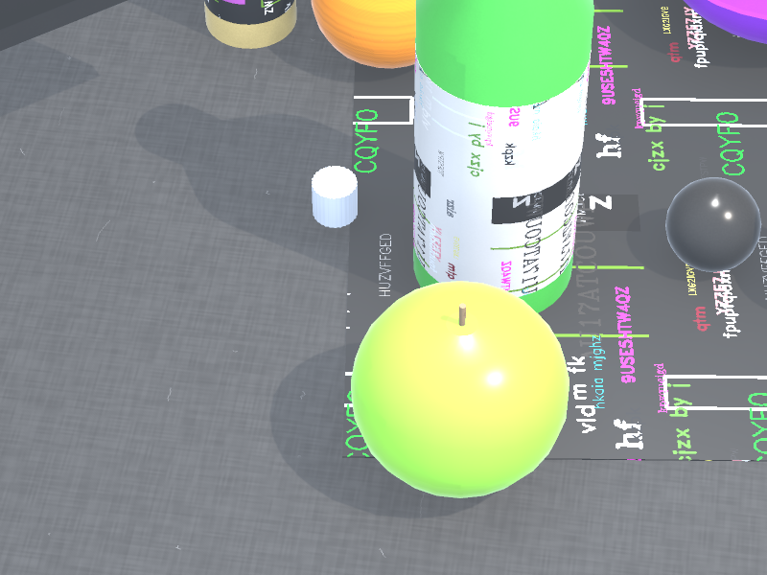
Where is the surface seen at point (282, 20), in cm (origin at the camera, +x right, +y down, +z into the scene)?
(-4.7, -12.3, 108.4)

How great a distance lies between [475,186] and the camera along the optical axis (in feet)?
3.009

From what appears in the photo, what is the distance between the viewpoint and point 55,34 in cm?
109.5

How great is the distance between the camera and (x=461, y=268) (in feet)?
3.136

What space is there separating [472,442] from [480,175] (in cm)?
11.1

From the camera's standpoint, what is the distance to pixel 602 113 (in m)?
1.058

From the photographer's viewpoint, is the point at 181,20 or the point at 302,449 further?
the point at 181,20

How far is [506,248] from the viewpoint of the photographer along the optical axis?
0.942 metres

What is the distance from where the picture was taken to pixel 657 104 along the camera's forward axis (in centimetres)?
106.2

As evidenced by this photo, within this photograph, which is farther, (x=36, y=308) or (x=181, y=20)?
(x=181, y=20)

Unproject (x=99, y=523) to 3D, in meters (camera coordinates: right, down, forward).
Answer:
(-0.110, 0.092, 0.910)

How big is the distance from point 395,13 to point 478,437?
244 millimetres

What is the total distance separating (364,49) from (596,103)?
10.9 centimetres

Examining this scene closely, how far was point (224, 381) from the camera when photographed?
3.139ft

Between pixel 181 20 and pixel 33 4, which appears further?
pixel 181 20

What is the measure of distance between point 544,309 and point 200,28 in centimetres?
23.2

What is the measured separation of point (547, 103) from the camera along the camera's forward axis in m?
0.886

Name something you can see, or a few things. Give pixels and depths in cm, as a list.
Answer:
- ball (713, 224): 96.6 cm
